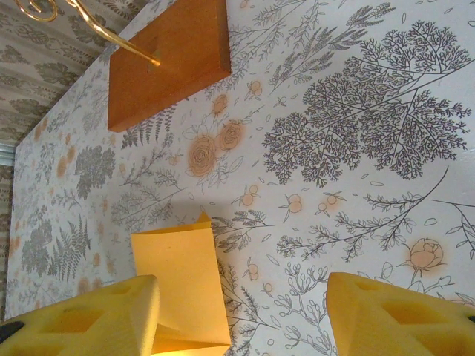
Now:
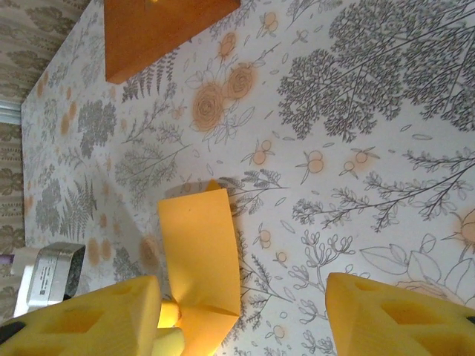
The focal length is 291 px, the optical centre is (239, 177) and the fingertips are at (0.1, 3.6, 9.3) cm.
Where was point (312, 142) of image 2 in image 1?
[292, 187]
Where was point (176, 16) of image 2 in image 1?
[175, 78]
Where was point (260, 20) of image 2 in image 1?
[248, 86]
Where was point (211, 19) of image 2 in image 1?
[205, 83]
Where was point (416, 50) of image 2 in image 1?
[368, 117]
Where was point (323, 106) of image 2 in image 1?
[300, 157]
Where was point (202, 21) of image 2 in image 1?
[198, 84]
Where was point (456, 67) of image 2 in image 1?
[397, 131]
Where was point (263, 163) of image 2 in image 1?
[251, 204]
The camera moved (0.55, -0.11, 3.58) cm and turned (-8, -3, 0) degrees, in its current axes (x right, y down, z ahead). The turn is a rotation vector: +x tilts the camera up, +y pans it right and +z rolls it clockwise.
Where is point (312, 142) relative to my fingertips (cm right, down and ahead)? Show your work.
Same point in image 1: (292, 187)
Lens distortion: small
Without the rotation = (292, 187) rotated by (8, 3, 0) degrees = (308, 146)
Shift in x = 308 - 312 = -4 px, too small to triangulate
Depth ≈ 19.7 cm
Right of the camera = (x - centre x) × depth / focal length = (312 - 239) × 19.7 / 291 = 4.9 cm
Down from the camera = (y - centre y) × depth / focal length = (142 - 177) × 19.7 / 291 = -2.4 cm
Offset = (right, down, depth) - fingertips = (4.9, -2.4, 19.7) - (0.1, 3.6, 9.3) = (4.8, -6.0, 10.4) cm
If I closed now, would that point be between the fingertips? no
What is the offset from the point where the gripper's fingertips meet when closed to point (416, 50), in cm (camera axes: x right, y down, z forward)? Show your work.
Same point in image 1: (368, 117)
Lens distortion: small
Without the rotation = (368, 117) rotated by (8, 3, 0) degrees = (392, 71)
Shift in x = 392 - 416 = -24 px
Pixels from centre = 392 - 239 = 153 px
Depth = (focal length × move right - pixels from centre × move ahead) / shift = (291 × 0.55 - 153 × 3.58) / (-24) = (160.05 - 547.74) / (-24) = -387.69 / (-24) = 16.2 cm
Right of the camera ≈ 10.0 cm
Down from the camera ≈ -7.2 cm
Offset = (right, down, depth) - fingertips = (10.0, -7.2, 16.2) - (0.1, 3.6, 9.3) = (9.9, -10.8, 6.9) cm
If I closed now, would that point be between the fingertips? no
